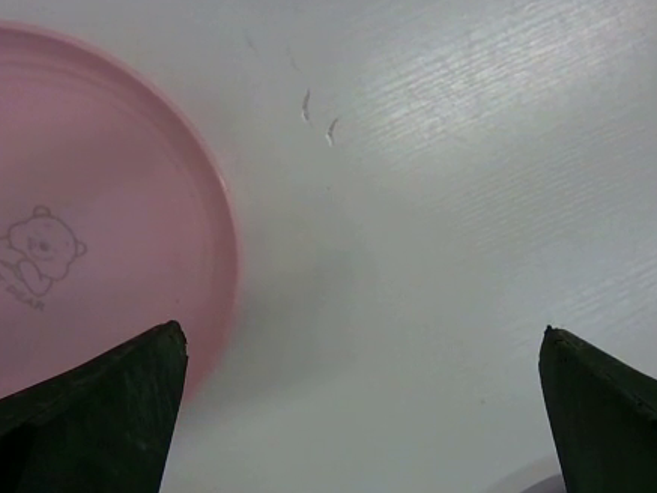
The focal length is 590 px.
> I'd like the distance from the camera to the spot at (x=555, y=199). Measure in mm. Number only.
305
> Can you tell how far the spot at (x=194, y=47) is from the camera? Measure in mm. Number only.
286
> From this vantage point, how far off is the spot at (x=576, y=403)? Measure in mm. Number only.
115
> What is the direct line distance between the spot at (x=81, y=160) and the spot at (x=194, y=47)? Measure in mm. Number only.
74
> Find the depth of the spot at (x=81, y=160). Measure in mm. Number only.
289
